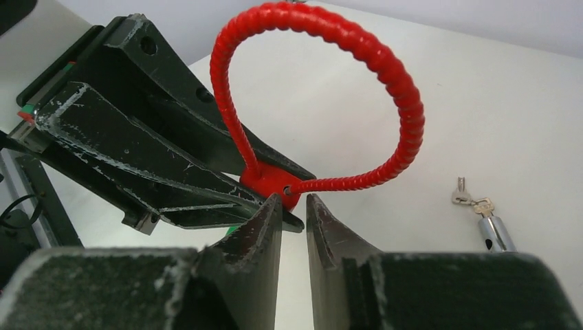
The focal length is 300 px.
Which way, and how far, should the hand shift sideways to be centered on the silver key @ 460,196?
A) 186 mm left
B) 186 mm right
B
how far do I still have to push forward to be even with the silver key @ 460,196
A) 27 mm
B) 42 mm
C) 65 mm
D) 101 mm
D
